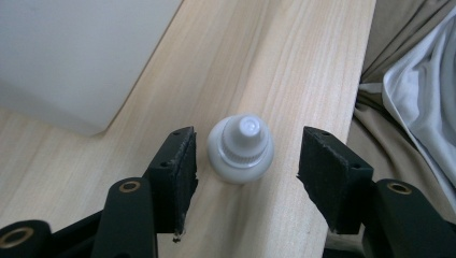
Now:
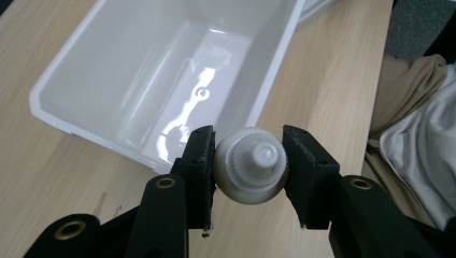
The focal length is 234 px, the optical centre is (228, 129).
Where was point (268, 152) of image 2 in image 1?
moved
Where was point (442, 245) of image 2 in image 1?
on the gripper
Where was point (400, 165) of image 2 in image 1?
[414, 114]
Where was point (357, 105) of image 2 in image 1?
[358, 5]
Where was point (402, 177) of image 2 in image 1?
[414, 133]
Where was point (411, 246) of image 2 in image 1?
on the gripper
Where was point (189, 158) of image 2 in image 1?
on the gripper
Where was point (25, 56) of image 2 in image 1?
out of view
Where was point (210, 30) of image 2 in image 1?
out of view
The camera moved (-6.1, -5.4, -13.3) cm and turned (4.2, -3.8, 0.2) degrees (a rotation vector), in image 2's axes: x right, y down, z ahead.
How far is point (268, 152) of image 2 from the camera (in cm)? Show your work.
Match in image 1: it moved, so can't triangulate
Depth by eye ≈ 7.9 cm
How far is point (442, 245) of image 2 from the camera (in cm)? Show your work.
Match in image 1: it moves with the camera, so can't triangulate
Depth by eye ≈ 5.8 cm
